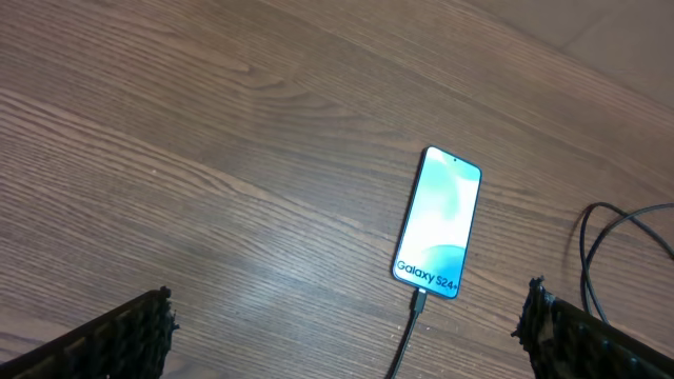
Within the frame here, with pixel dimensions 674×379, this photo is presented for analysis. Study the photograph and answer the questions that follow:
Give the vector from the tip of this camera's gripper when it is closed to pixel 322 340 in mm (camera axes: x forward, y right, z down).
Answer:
(215, -13, 103)

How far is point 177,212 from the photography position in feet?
1.00

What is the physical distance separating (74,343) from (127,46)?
36.1 cm

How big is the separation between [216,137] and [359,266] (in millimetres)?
190

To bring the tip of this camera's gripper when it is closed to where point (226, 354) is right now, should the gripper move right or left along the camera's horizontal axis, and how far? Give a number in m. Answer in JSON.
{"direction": "left", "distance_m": 0.092}

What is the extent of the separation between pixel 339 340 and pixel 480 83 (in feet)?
1.20

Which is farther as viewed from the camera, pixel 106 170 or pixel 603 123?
pixel 603 123

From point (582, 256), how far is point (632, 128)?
25.3 centimetres

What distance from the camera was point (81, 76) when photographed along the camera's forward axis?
316 mm

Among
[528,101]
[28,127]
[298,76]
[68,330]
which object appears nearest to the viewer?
[68,330]

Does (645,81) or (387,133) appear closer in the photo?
(387,133)

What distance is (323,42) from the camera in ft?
1.33

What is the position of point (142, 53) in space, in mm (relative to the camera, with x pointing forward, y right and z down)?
(339, -195, -137)

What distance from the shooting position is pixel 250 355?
0.29 metres

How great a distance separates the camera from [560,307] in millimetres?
82

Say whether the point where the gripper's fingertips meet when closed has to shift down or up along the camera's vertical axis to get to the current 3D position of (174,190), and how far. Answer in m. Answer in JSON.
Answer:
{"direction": "up", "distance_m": 0.034}

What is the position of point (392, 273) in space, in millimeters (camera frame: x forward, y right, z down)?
(346, 55, 84)

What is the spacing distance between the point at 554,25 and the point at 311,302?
51.2 centimetres

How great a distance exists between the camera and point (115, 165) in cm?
30.2

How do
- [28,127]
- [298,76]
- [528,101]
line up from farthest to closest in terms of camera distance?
1. [528,101]
2. [298,76]
3. [28,127]

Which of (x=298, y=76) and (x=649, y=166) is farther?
(x=649, y=166)

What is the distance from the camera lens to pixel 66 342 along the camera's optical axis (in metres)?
0.06

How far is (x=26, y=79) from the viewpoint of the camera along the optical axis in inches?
11.91

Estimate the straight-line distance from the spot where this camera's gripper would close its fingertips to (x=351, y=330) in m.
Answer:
0.24

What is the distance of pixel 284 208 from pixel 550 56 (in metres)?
0.47

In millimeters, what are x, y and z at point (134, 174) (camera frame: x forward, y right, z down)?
(305, -183, -14)

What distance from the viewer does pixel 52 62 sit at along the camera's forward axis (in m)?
0.31
